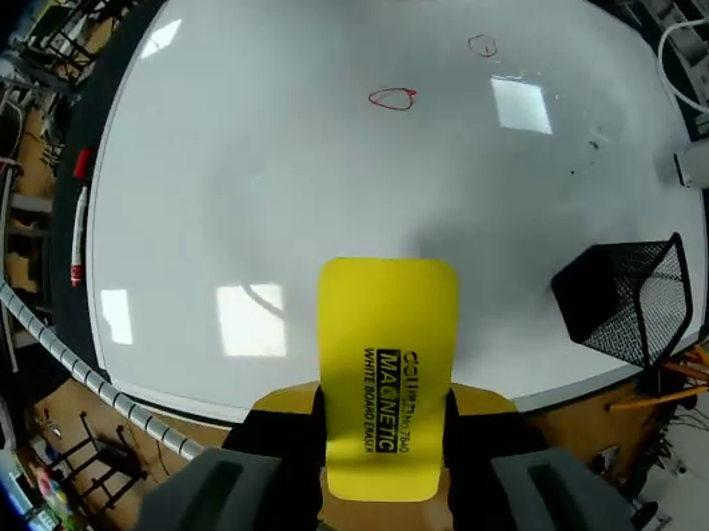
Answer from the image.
Looking at this photo, what's the depth of the eraser located at (x=389, y=324)? Answer in a sentence.
The distance from the camera to the eraser located at (x=389, y=324) is 3.4 inches.
Taking depth into account, what's the distance between the surface at (x=155, y=324) and the eraser located at (x=389, y=324)? Answer in a sentence.
A string stretched from the surface at (x=155, y=324) to the eraser located at (x=389, y=324) would measure 9.5 inches.
Camera-to-surface at (x=155, y=324) range? Answer in a sentence.
The surface at (x=155, y=324) is at a depth of 8.5 inches.
